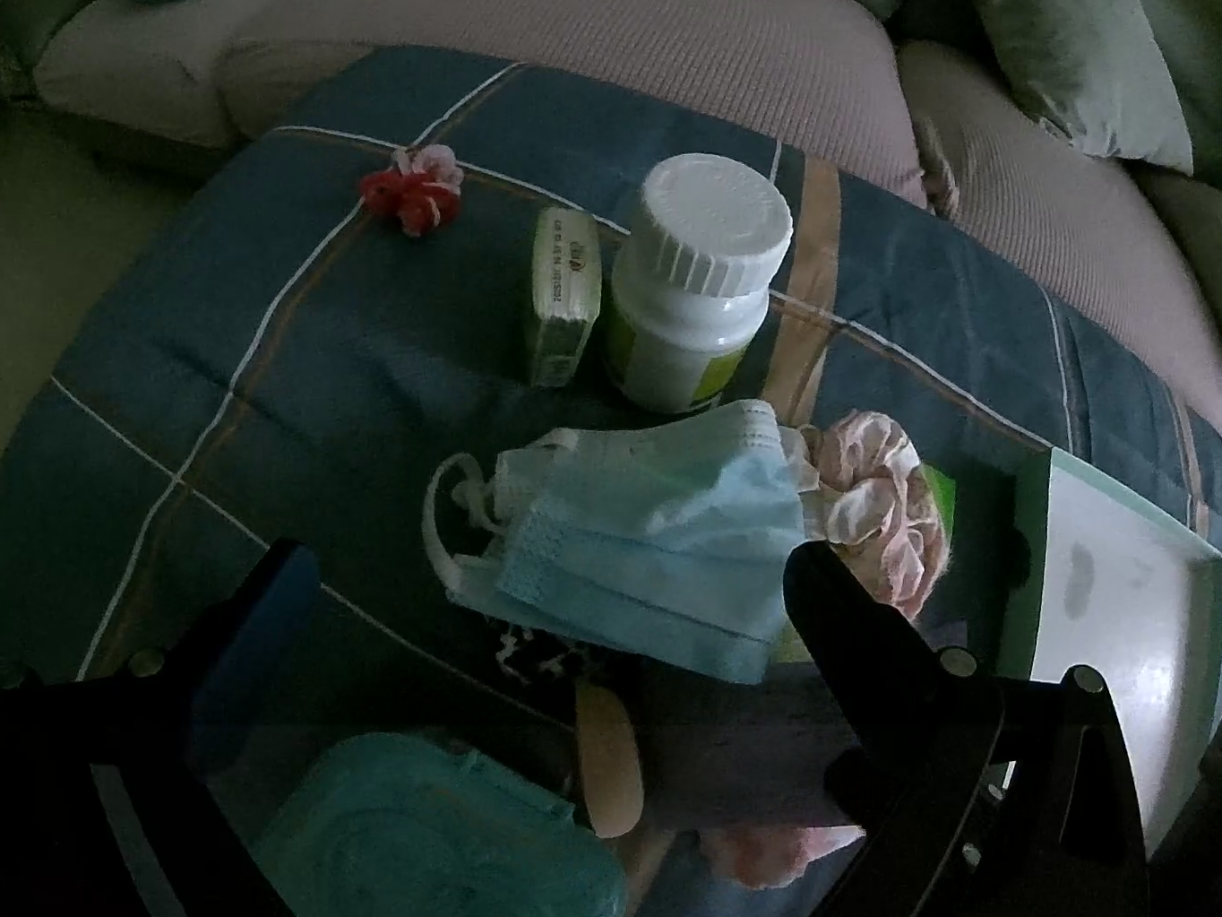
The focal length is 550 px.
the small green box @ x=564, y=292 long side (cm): 7.1
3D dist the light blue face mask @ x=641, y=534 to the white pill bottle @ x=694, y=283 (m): 0.074
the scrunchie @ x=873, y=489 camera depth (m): 0.149
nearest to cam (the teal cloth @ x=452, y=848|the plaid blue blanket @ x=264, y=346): teal cloth
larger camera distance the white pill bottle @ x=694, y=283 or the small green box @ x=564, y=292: small green box
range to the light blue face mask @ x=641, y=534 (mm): 130
